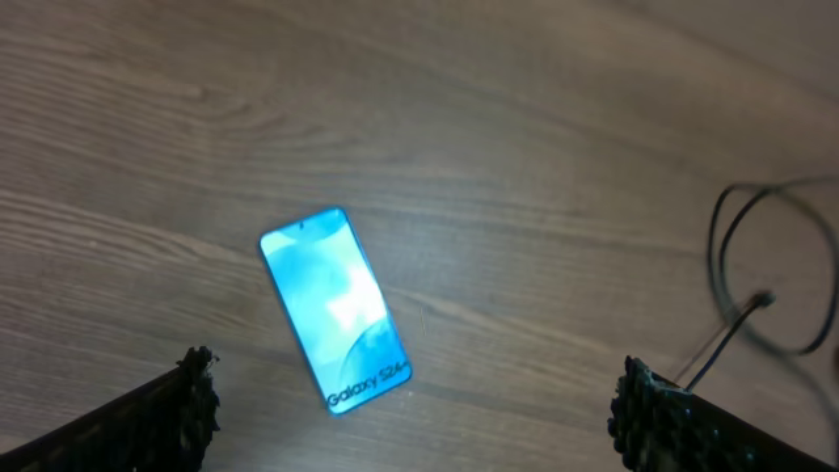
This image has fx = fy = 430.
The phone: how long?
15.5 centimeters.
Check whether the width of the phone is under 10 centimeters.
Yes.
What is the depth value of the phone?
34.8 centimeters.
